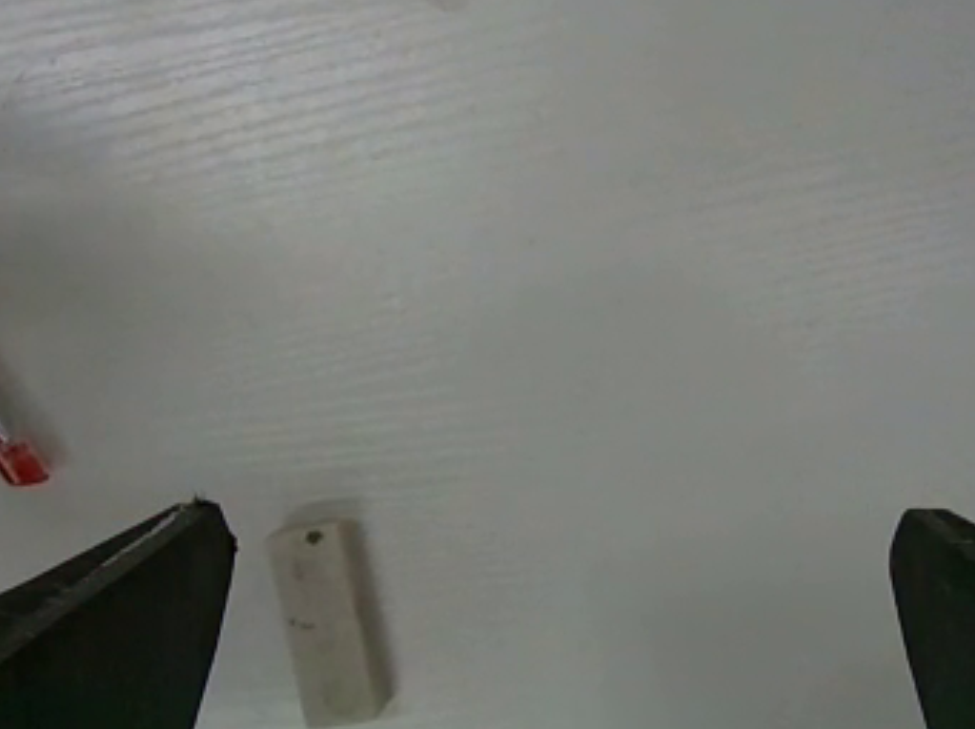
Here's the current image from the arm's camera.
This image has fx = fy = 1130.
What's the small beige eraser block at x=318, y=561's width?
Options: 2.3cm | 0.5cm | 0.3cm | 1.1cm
2.3cm

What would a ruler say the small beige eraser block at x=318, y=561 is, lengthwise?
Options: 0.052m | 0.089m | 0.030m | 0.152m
0.052m

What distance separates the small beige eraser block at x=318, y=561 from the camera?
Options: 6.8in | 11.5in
11.5in

